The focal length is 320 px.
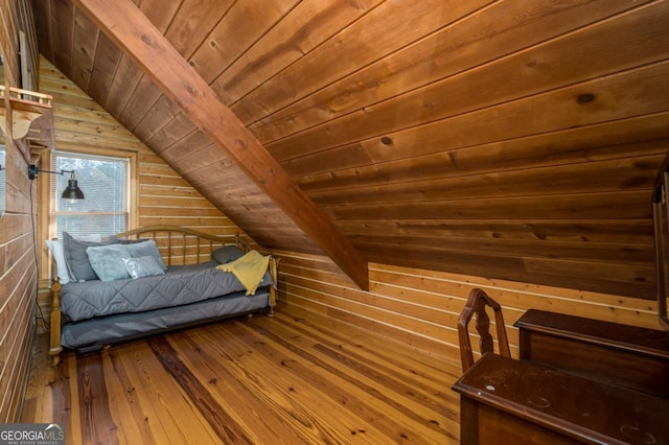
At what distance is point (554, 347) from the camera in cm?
141

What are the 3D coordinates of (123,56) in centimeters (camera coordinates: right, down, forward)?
(-151, -119, 233)

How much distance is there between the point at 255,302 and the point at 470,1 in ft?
10.7

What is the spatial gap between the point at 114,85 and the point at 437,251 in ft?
10.00

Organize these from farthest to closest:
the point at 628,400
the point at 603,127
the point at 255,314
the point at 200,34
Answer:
the point at 255,314, the point at 200,34, the point at 603,127, the point at 628,400

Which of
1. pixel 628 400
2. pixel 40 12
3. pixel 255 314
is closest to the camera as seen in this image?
pixel 628 400

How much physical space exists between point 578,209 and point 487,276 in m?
0.94

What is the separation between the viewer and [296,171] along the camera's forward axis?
7.83 ft

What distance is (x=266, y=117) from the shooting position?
2037mm

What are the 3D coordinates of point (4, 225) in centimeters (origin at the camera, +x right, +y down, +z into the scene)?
(-125, 1, 123)

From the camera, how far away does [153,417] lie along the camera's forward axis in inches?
71.7

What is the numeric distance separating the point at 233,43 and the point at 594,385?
2.01 meters

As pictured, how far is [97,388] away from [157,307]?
87 centimetres

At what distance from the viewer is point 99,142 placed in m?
3.48

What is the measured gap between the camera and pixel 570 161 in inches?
50.2

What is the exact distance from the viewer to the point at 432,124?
4.80 feet

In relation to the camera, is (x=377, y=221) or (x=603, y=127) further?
(x=377, y=221)

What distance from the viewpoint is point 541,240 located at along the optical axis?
5.71 feet

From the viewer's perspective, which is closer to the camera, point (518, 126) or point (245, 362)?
point (518, 126)

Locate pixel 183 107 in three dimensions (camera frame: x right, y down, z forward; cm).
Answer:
(-91, -69, 195)

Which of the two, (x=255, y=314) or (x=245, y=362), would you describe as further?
(x=255, y=314)

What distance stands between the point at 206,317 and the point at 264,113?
2162mm

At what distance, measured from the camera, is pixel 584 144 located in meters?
1.20
